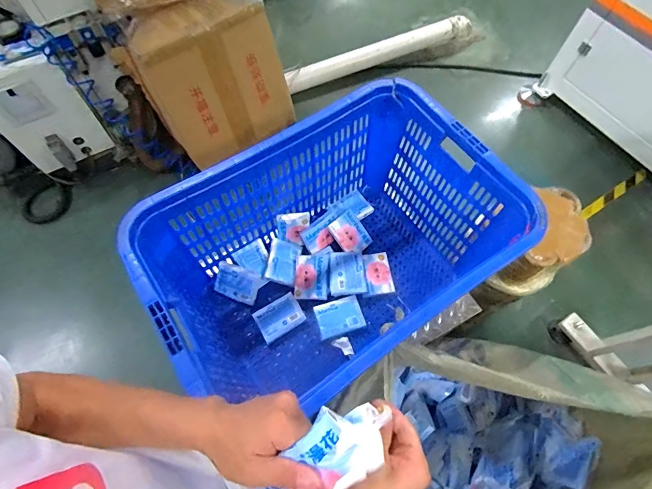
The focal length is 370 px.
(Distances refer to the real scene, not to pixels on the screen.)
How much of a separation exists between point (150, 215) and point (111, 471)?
1.786 ft

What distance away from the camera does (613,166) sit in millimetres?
2289

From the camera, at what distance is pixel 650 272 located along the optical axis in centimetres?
218.3

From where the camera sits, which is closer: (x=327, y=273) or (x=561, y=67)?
(x=327, y=273)

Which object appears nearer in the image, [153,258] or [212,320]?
[153,258]

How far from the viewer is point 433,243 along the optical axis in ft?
3.657

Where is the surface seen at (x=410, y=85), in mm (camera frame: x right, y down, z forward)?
(209, -391, 912)

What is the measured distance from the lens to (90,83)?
1.785 metres

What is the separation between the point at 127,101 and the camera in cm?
194.2

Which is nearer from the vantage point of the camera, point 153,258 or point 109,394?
point 109,394

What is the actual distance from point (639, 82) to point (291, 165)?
232.0cm

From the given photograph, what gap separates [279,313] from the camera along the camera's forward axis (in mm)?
1002

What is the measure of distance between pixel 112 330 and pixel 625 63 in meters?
3.265

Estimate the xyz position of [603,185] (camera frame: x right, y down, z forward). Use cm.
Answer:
(170.6, -36.2, 227.5)

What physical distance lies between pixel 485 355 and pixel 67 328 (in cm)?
217.0

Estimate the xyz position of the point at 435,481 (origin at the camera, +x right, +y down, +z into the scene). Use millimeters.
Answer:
(231, 498, 778)

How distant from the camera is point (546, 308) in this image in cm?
188.2

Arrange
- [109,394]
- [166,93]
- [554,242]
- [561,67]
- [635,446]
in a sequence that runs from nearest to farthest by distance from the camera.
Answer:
[109,394]
[635,446]
[554,242]
[166,93]
[561,67]

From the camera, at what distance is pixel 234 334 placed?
1.013 metres

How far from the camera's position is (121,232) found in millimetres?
707

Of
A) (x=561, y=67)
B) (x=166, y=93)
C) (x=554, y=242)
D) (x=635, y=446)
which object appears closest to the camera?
(x=635, y=446)

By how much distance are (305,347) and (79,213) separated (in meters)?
1.804

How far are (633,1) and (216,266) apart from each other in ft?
8.006
